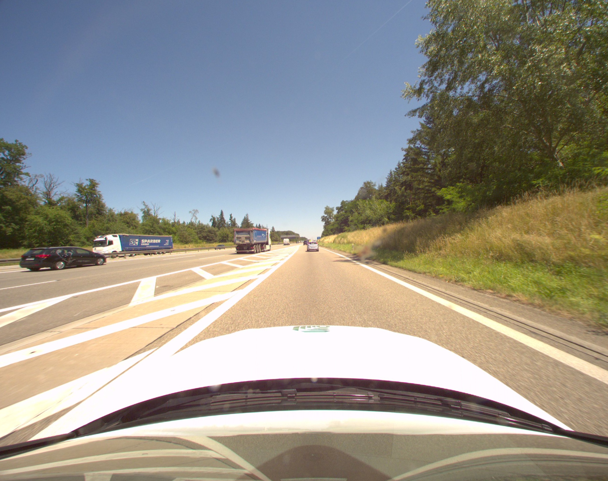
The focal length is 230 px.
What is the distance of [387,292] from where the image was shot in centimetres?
662

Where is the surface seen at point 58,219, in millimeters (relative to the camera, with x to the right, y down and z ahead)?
(-63347, -4898, 57649)

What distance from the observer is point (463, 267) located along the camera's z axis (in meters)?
8.74

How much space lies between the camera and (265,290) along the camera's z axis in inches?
284

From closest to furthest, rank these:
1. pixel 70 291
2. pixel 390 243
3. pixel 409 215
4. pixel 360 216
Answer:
1. pixel 70 291
2. pixel 390 243
3. pixel 409 215
4. pixel 360 216

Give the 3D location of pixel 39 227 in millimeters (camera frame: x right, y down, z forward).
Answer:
(-68623, -2936, 58016)

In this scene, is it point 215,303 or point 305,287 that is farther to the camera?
point 305,287

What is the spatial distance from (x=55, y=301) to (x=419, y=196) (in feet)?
175

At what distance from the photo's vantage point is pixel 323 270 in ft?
39.4

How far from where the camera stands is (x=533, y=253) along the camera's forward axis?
685cm

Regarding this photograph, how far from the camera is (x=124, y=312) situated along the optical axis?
513cm

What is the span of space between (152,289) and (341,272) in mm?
7530

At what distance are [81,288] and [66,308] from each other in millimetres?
3484

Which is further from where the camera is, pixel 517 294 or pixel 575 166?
pixel 575 166

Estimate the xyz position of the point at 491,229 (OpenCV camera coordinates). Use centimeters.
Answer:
(786, -43, 978)

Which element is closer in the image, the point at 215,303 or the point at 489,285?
the point at 215,303

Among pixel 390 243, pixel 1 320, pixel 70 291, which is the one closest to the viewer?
pixel 1 320

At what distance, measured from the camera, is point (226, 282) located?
8.81 meters

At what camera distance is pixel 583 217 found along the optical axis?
6740mm

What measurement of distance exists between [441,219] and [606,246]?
1138cm

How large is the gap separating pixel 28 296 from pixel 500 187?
1055 inches

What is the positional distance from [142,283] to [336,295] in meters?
7.87

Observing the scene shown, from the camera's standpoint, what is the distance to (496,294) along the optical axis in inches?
225
